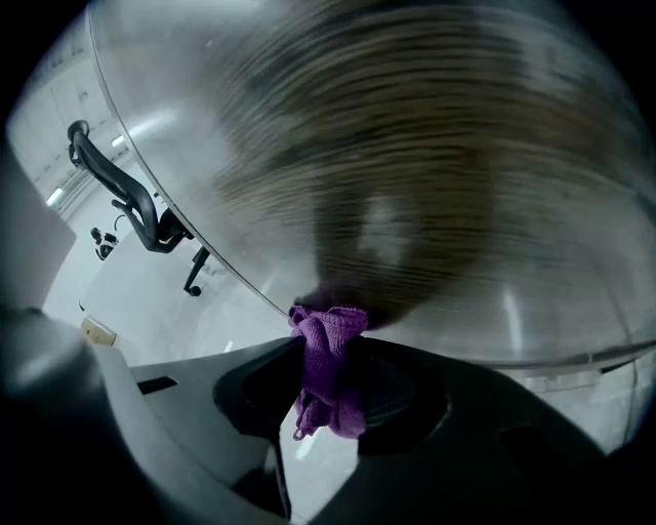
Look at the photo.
### Depth of the spot at pixel column 234, row 295 from the viewer (cm)? A rough figure will do. Answer in JSON.
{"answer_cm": 63}

### Give me the depth of the spot at pixel column 210, row 340. (in cm) A rough figure will do. Answer in JSON.
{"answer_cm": 51}

### What's the as-the-crow-flies distance from the spot at pixel column 264, row 358 to the spot at pixel column 207, row 309 (cm)? A rough figure will do. Answer in JSON.
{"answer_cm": 83}

### Tell me the distance between the spot at pixel column 255, row 296 and the spot at pixel column 234, row 295. (in cm) A rough figure will do. Answer in JSON.
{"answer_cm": 15}

